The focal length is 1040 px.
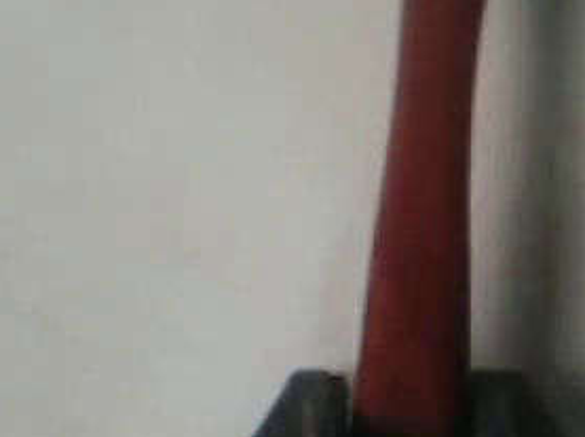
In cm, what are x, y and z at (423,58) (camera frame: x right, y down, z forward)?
(1.2, -1.5, 9.8)

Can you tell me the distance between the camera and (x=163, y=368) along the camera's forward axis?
13.7cm

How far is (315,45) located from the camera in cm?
10.9

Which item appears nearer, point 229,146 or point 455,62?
point 455,62

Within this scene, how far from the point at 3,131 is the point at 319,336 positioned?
1.73 inches

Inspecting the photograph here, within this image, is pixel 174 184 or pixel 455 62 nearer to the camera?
pixel 455 62

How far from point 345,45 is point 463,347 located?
3.4cm

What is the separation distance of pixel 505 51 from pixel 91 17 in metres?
0.044

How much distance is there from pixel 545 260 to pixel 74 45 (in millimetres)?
57

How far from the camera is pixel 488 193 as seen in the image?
0.113 meters

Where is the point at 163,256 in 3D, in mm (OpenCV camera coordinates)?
(-15, 4, 128)

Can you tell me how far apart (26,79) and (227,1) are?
2.6 centimetres

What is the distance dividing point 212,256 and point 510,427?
43mm

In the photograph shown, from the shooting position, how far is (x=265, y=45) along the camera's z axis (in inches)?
4.34

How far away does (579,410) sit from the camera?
0.412 feet

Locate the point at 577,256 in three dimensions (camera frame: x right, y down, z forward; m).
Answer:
(0.032, 0.004, 0.115)

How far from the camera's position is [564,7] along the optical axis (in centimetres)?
10.1

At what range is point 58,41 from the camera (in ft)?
0.380

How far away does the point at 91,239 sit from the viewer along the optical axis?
12.9 centimetres

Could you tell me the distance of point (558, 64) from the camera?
104mm
